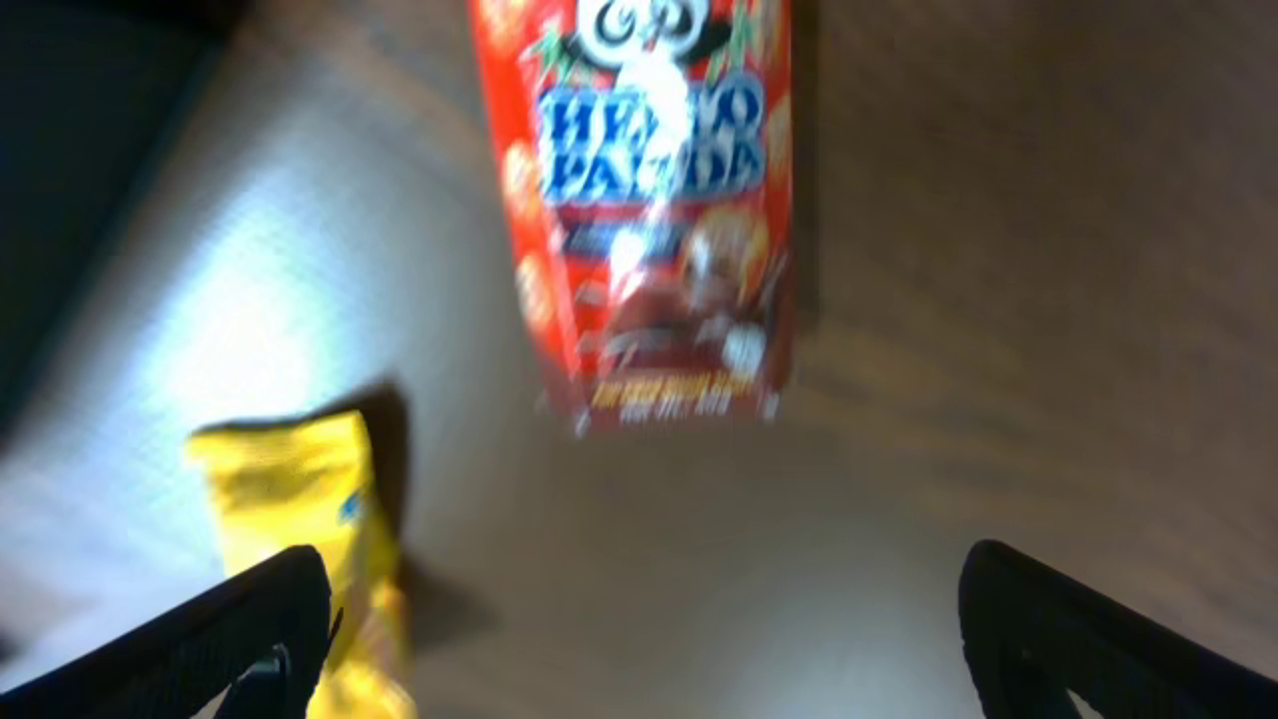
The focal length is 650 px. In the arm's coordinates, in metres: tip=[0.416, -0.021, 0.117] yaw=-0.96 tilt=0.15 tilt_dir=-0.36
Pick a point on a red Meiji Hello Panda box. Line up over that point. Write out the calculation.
Red Meiji Hello Panda box: at (636, 86)
Spot straight below the gripper: (594, 370)
Offset right in the image ≈ 0.011 m
Offset up in the image ≈ 0.073 m
Image right, in the arm's axes = (cos(yaw), sin(yaw)) = (cos(-0.96), sin(-0.96)) = (0.574, -0.819)
Image up, in the arm's axes = (-sin(yaw), cos(yaw)) = (0.819, 0.574)
Move = offset right · image right + offset up · image up = 0.011 · (0.574, -0.819) + 0.073 · (0.819, 0.574) = (0.066, 0.033) m
Goal = tip + move = (0.416, -0.021) + (0.066, 0.033) = (0.482, 0.012) m
Distance to move = √(0.066² + 0.033²) = 0.074 m
Lined up already (within 0.02 m)? 0.074 ≥ 0.02, so no
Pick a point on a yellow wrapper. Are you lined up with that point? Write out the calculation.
Yellow wrapper: at (290, 472)
Spot straight below the gripper: (594, 370)
Offset right in the image ≈ -0.098 m
Offset up in the image ≈ -0.042 m
Image right, in the arm's axes = (cos(yaw), sin(yaw)) = (cos(-0.96), sin(-0.96)) = (0.574, -0.819)
Image up, in the arm's axes = (-sin(yaw), cos(yaw)) = (0.819, 0.574)
Move = offset right · image right + offset up · image up = -0.098 · (0.574, -0.819) + (-0.042) · (0.819, 0.574) = (-0.091, 0.056) m
Goal = tip + move = (0.416, -0.021) + (-0.091, 0.056) = (0.325, 0.035) m
Distance to move = √((-0.091)² + 0.056²) = 0.107 m
Lined up (within 0.02 m)? 0.107 ≥ 0.02, so no
